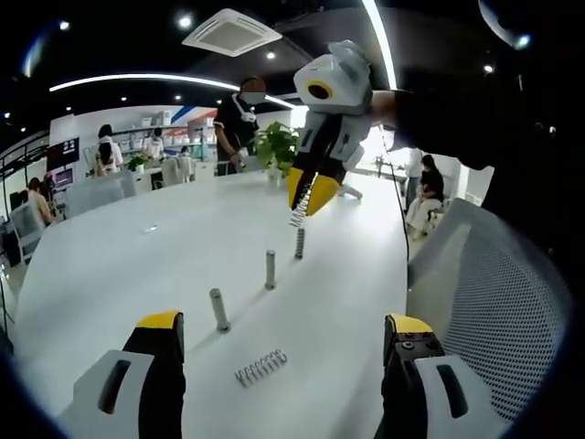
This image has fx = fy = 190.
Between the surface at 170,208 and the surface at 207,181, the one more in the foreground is the surface at 170,208.
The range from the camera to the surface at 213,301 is 7 in.
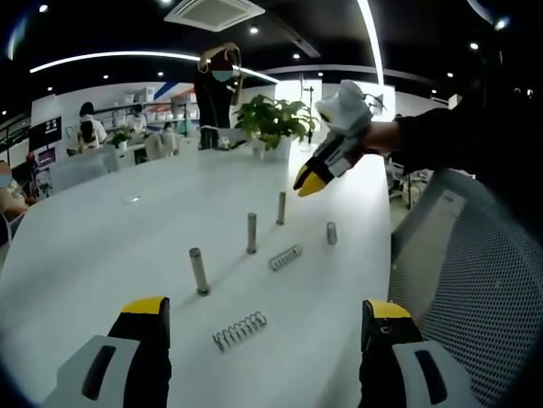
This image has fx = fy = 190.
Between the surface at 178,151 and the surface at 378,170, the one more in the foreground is the surface at 378,170.
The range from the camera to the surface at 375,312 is 3 in.
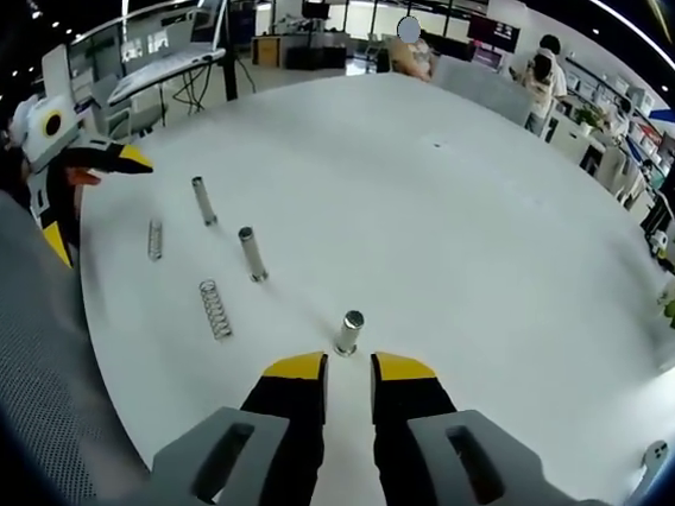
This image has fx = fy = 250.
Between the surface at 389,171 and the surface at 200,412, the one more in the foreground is the surface at 200,412.
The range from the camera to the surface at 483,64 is 84 in.
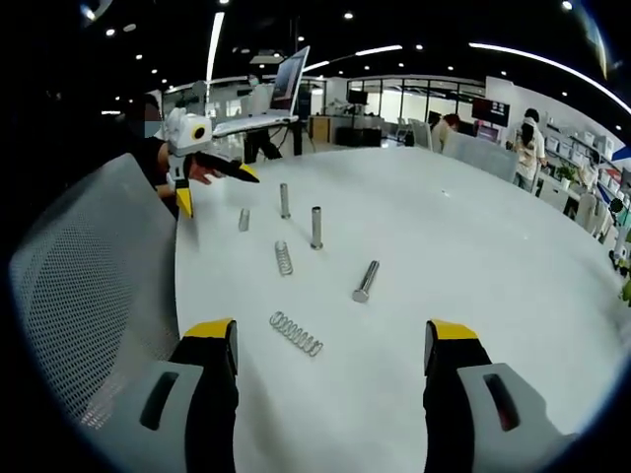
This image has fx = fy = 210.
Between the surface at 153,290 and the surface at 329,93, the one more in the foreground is the surface at 153,290.
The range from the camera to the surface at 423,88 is 156 in.
